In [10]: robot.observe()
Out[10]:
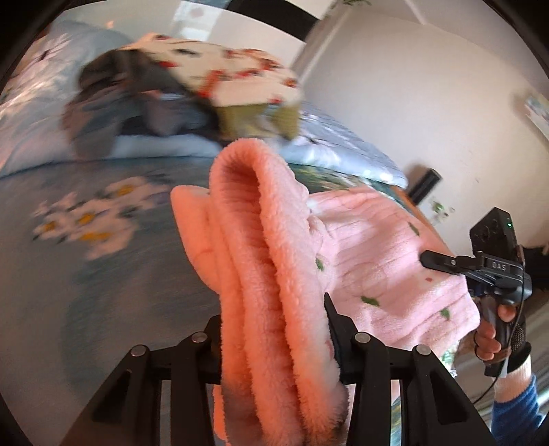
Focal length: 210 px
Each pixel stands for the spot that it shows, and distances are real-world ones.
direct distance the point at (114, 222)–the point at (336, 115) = 273 centimeters.
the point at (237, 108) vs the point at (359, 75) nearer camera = The point at (237, 108).
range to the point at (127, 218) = 23 centimeters.
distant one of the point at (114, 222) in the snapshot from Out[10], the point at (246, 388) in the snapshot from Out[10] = The point at (114, 222) in the snapshot from Out[10].
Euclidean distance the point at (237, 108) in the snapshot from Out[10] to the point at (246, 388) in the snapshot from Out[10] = 35 centimeters.
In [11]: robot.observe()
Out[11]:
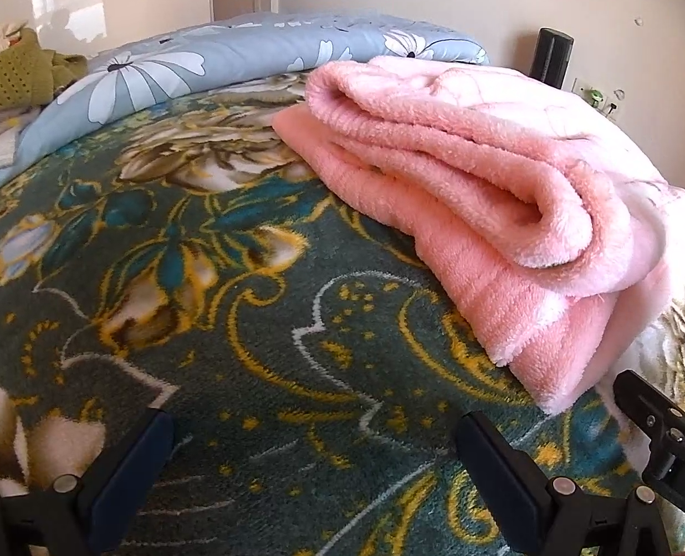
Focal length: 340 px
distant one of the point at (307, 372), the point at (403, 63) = The point at (403, 63).
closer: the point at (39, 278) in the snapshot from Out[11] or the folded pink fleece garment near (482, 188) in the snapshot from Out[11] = The folded pink fleece garment near (482, 188) in the snapshot from Out[11].
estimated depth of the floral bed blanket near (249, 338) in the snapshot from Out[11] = 13 centimeters.
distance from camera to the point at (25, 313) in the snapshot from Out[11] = 12 centimeters.
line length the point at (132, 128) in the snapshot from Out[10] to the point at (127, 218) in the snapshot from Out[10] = 18 centimeters.
